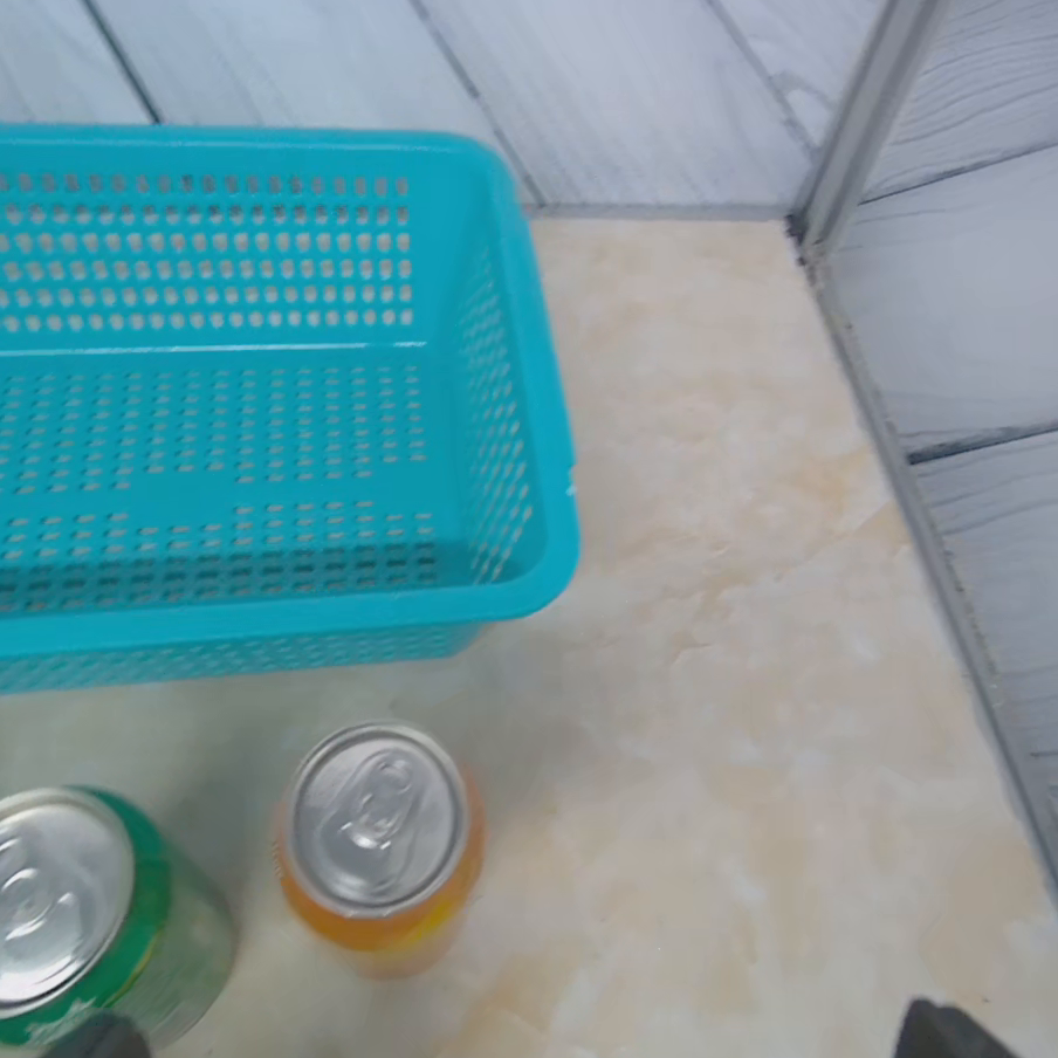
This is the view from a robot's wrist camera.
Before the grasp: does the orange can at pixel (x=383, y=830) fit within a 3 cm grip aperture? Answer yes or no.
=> No
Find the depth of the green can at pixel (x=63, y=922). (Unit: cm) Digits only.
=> 20.4
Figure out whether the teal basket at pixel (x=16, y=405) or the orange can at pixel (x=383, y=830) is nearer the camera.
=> orange can
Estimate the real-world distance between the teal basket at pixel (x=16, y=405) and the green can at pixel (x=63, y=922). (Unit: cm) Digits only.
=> 30.8
